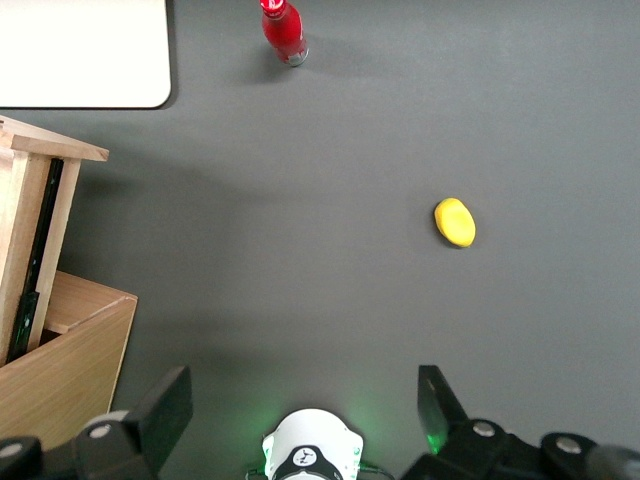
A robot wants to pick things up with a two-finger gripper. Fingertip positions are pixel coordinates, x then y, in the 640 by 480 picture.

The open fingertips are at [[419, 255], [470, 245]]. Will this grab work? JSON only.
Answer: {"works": false, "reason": "slips"}

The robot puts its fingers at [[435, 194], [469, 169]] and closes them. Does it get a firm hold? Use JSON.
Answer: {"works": false, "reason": "misses"}

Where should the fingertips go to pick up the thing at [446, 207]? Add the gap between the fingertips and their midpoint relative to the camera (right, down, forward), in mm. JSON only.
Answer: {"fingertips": [[434, 234], [471, 211]], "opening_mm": 72, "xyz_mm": [214, -29, 642]}

